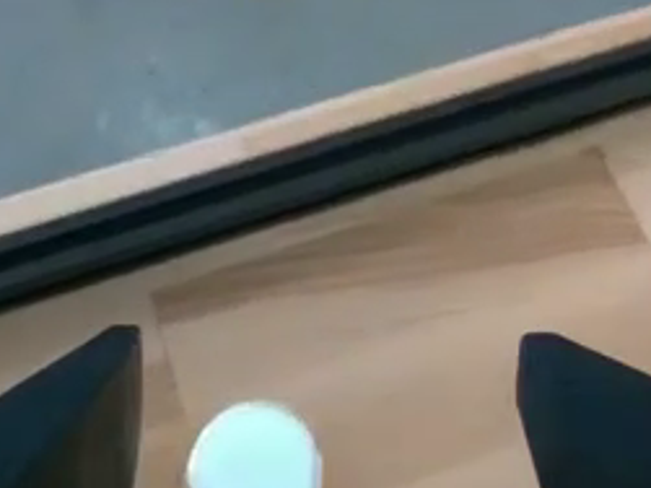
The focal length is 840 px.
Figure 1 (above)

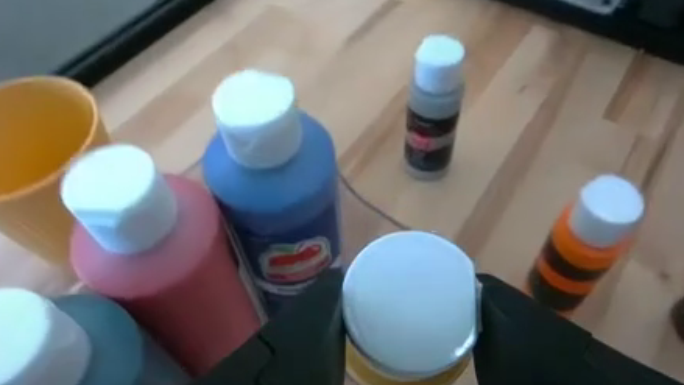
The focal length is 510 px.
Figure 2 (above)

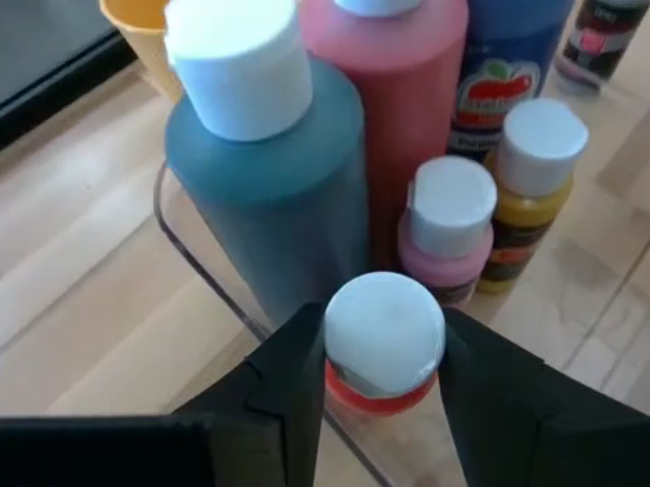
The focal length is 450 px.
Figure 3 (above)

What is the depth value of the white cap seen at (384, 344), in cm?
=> Depth: 9.3 centimeters.
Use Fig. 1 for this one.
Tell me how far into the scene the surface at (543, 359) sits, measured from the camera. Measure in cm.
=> It's roughly 10.2 centimeters from the lens.
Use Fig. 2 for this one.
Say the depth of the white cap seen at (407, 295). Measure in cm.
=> Somewhere near 9.1 centimeters.
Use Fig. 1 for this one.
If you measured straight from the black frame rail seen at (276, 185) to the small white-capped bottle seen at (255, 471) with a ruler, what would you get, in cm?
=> Around 13.2 centimeters.
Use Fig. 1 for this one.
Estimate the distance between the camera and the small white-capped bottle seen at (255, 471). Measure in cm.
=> Somewhere near 17.0 centimeters.
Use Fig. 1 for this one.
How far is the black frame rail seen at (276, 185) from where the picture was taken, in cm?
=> 28.5 centimeters.
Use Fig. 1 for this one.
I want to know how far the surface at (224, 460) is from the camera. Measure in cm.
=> 17.0 centimeters or so.
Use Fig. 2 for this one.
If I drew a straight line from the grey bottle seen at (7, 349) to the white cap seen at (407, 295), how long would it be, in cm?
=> They're about 9.8 centimeters apart.
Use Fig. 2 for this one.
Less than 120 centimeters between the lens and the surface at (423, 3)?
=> Yes
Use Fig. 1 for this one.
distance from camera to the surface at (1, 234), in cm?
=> Roughly 26.9 centimeters.
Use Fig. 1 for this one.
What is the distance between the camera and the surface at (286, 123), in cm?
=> Approximately 29.9 centimeters.
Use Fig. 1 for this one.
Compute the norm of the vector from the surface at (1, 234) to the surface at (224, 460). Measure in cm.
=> About 13.9 centimeters, straight-line.
